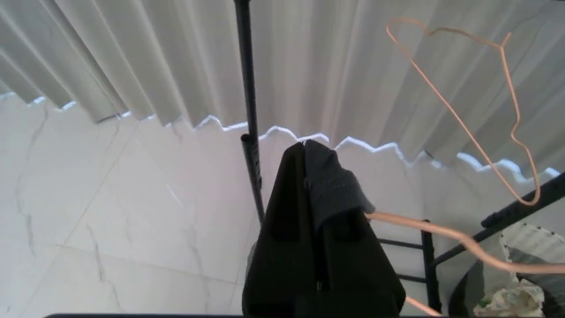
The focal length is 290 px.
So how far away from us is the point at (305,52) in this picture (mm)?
1124 mm
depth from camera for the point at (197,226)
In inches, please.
51.4 in
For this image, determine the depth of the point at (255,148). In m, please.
0.701 m
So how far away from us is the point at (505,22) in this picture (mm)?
883 mm
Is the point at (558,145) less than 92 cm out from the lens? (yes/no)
no
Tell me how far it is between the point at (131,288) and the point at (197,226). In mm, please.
351 mm
